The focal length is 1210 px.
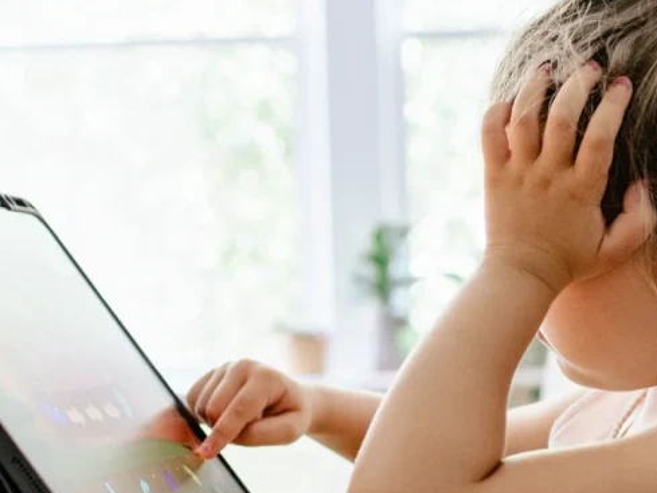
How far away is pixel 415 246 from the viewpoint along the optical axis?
250 centimetres

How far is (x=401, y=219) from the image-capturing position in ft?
8.13

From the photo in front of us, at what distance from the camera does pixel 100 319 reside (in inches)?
33.9

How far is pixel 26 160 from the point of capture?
2.56 meters

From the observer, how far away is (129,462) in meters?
0.72

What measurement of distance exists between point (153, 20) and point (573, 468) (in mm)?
2025

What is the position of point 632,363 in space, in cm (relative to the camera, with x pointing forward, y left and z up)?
(82, -21, -8)

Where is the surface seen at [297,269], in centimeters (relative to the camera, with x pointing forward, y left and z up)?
(254, 6, -5)

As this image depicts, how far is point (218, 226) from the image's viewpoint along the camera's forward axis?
8.35 feet

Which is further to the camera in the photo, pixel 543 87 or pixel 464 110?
pixel 464 110

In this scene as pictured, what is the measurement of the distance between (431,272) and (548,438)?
1.38m

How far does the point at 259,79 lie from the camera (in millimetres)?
2556

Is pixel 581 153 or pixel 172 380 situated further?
pixel 172 380

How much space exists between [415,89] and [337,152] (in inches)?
8.7

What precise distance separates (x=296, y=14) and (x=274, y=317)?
64 centimetres

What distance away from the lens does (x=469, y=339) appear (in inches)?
29.0

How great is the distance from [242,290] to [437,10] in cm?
71

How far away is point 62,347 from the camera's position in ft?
2.49

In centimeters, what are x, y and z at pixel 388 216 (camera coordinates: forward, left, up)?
(248, -12, 6)

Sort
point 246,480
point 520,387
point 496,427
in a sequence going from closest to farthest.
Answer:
1. point 496,427
2. point 246,480
3. point 520,387

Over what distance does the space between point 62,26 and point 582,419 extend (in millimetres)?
1807

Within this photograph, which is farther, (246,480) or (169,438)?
(246,480)

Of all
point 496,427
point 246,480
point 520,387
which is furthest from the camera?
point 520,387
